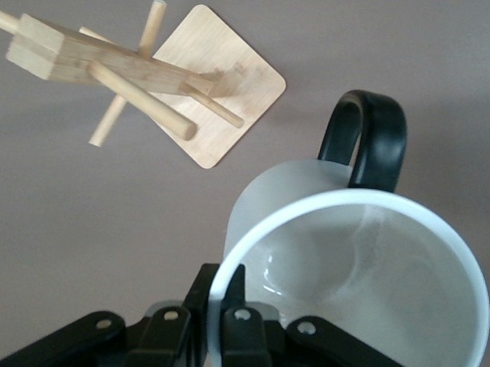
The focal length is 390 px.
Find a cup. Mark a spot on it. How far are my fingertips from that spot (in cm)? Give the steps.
Where the fingertips would meet: at (219, 299), depth ≈ 16.4 cm
Cup: at (334, 248), depth ≈ 17.9 cm
Ahead = object depth - fingertip depth = 17.9 - 16.4 = 1.5 cm
Right of the fingertips ≈ 5.2 cm
Down from the fingertips ≈ -1.8 cm
Distance = sqrt(ahead^2 + right^2 + down^2) = sqrt(1.5^2 + 5.2^2 + (-1.8)^2) = 5.7 cm
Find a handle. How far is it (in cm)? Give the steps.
Pixel: (367, 114)
Opposite edges: (353, 187), (376, 93)
Size in the image = sqrt((376 - 353)^2 + (187 - 93)^2) = 97 px
Real size ≈ 3.2 cm
Distance from the camera = focal length * real size / size in the image = 390 * 3.2 / 97 = 12.9 cm
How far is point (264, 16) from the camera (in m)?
0.498
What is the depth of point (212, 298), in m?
0.128
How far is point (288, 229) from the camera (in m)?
0.182
